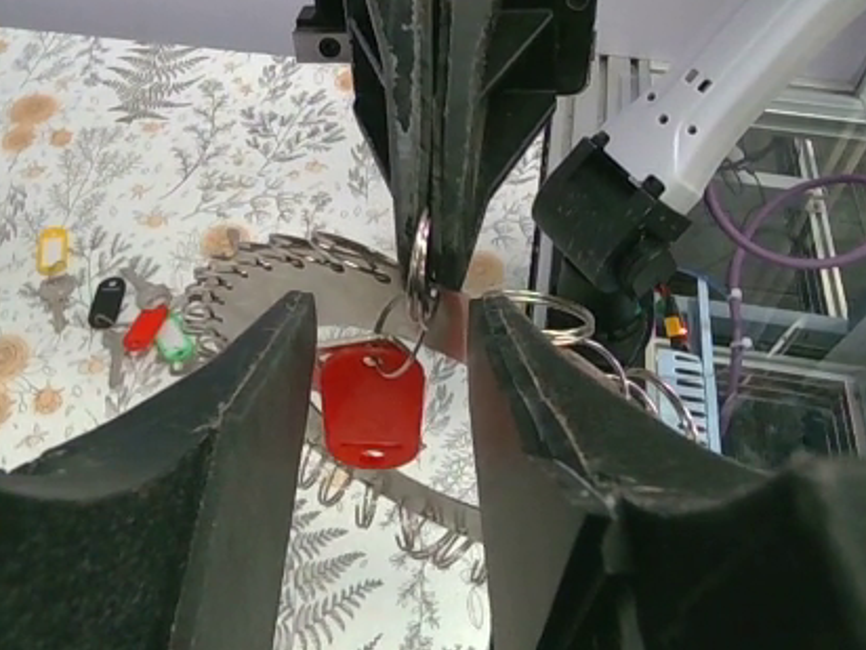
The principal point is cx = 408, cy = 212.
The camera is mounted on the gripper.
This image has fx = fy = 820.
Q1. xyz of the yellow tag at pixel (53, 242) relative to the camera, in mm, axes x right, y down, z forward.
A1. [-285, 26, 657]

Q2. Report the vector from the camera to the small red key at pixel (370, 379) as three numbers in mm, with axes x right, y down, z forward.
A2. [-7, 33, 162]

